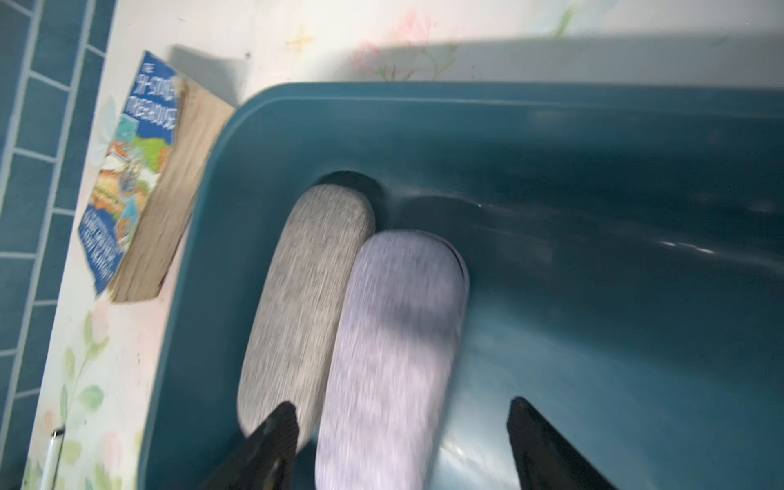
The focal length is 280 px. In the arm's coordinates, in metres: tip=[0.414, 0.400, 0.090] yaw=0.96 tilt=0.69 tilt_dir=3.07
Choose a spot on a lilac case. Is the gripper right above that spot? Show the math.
Lilac case: pixel (394, 338)
Where the gripper would land: (425, 376)
Gap right in the image ≈ -0.015 m
Gap up in the image ≈ 0.015 m
Image right, in the arm's axes = (cos(yaw), sin(yaw)) = (cos(0.96), sin(0.96)) = (0.574, 0.819)
Image up, in the arm's axes = (-sin(yaw), cos(yaw)) = (-0.819, 0.574)
Move = gap right × image right + gap up × image up = -0.015 × (0.574, 0.819) + 0.015 × (-0.819, 0.574) = (-0.021, -0.004) m
Goal = tip + move = (0.414, 0.400) + (-0.021, -0.004) = (0.393, 0.396) m
Distance to move = √((-0.021)² + (-0.004)²) = 0.021 m
Lined up (within 0.02 m)? 0.021 ≥ 0.02, so no
